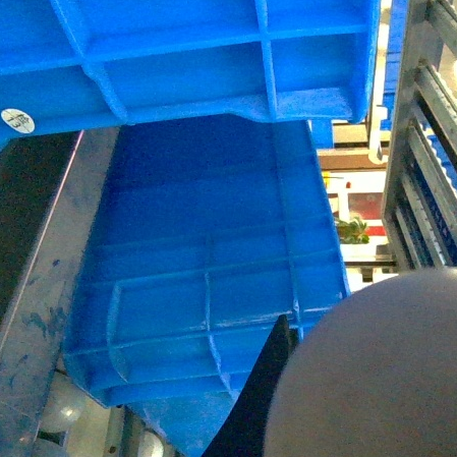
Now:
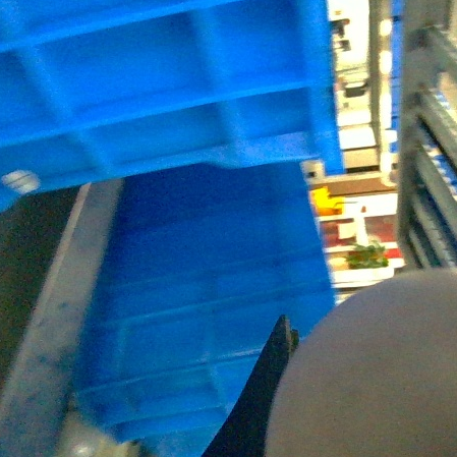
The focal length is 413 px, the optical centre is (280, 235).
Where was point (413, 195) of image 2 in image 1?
[403, 174]
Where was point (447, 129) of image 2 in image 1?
[446, 108]
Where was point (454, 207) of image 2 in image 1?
[444, 188]
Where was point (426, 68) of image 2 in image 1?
[430, 44]
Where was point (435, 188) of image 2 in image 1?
[426, 168]
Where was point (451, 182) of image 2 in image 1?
[442, 163]
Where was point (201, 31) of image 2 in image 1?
out of view
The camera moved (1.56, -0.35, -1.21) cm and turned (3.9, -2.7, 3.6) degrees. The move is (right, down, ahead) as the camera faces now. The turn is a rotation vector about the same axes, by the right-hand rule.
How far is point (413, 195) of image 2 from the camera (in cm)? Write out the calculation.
In image 1: (403, 174)
Lens distortion: small
With the camera's turn undone = (403, 174) rotated by (-3.9, 2.7, -3.6) degrees = (420, 194)
Disparity in x = 420 - 413 = 7 px, too small to triangulate
Depth ≈ 118.4 cm
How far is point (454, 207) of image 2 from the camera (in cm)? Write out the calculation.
In image 1: (444, 188)
Lens distortion: small
With the camera's turn undone = (444, 188) rotated by (-3.9, 2.7, -3.6) degrees = (463, 205)
Disparity in x = 463 - 454 = 9 px, too small to triangulate
Depth ≈ 95.3 cm
